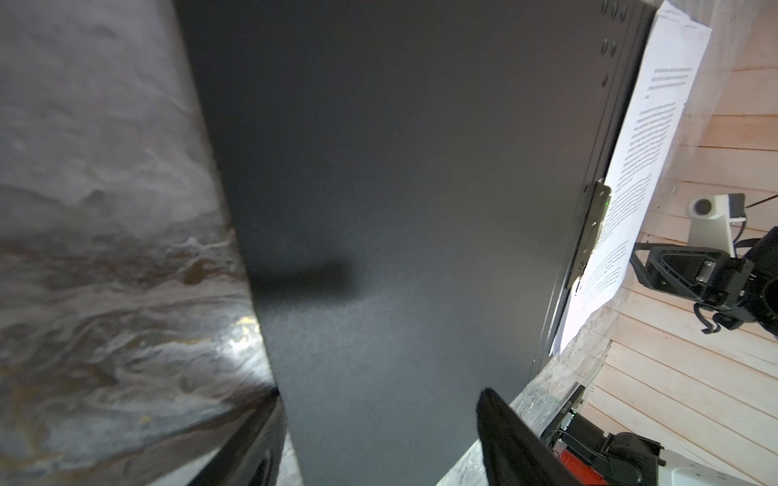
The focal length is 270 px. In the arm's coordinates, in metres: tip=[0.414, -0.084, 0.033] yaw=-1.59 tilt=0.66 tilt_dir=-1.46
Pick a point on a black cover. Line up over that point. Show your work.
Black cover: at (400, 210)
Where the gripper would land: (350, 372)
Error right in the image: about 0.021 m
Error up in the image: about 0.059 m
Image right, in the arm's axes = (cos(yaw), sin(yaw)) = (cos(-1.59), sin(-1.59)) = (-0.019, -1.000)
Image up, in the arm's axes = (-sin(yaw), cos(yaw)) = (1.000, -0.019)
Move = error right * image right + error up * image up = 0.021 * (-0.019, -1.000) + 0.059 * (1.000, -0.019) = (0.059, -0.022) m
Target = tip + move = (0.414, -0.084) + (0.059, -0.022) = (0.473, -0.106) m
Length of the move = sqrt(0.059^2 + (-0.022)^2) = 0.063 m
Lined up before moving (within 0.02 m)? 0.063 >= 0.02, so no
